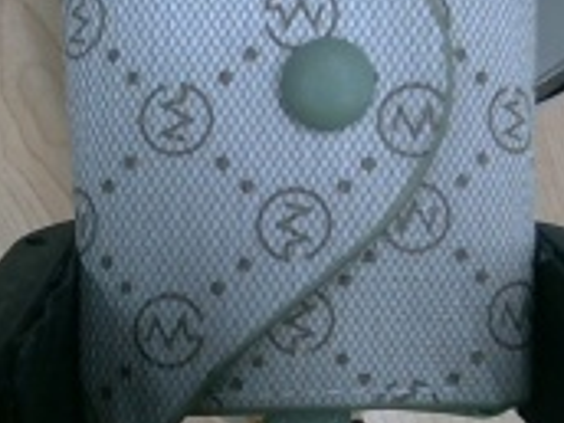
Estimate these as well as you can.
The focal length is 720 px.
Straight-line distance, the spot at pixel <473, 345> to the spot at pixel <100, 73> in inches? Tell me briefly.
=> Somewhere around 2.1 inches.
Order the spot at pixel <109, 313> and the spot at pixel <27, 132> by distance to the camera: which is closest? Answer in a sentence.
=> The spot at pixel <109, 313> is nearer.
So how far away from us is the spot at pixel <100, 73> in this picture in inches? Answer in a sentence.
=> That's 3.1 inches.
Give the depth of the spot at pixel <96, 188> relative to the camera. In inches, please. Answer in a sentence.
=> The spot at pixel <96, 188> sits about 3.1 inches away.
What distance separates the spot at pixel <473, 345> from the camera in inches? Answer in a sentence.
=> I'd estimate 3.3 inches.
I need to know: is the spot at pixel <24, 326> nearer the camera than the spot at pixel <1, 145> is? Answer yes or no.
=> yes
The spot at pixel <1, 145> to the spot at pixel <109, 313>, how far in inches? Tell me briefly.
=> Straight line: 5.4 inches.
